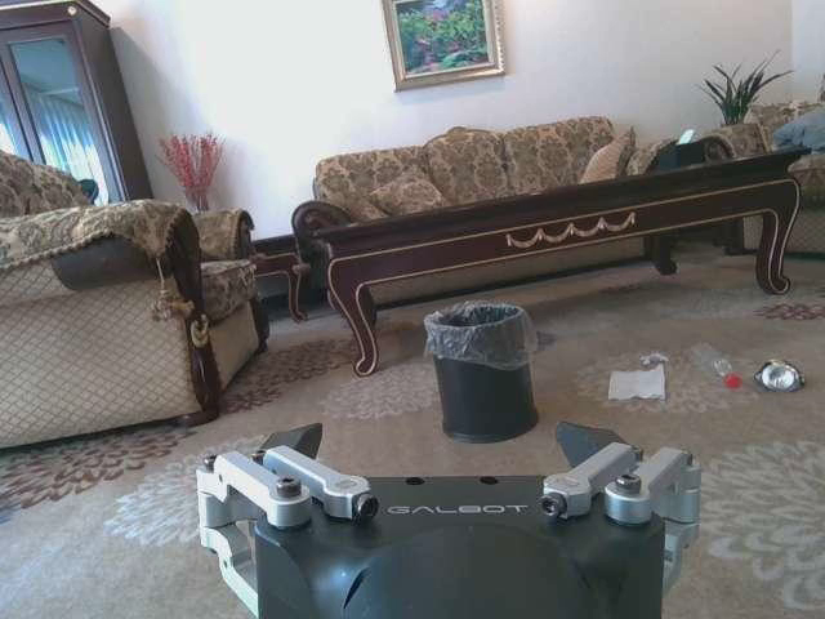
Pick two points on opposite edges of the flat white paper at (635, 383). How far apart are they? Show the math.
Real size ≈ 12.8 cm
Opposite edges: (610, 383), (665, 383)
Size in pixels = 665 − 610 = 55 px
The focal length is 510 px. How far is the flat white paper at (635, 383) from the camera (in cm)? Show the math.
Distance from the camera = focal length × real size / size in pixels = 510 × 12.8 / 55 = 118.7 cm
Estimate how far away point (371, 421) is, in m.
1.328
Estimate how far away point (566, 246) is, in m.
1.669
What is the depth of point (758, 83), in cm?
338.2
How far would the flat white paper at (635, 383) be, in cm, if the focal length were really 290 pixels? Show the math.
Distance from the camera = focal length × real size / size in pixels = 290 × 12.8 / 55 = 67.5 cm
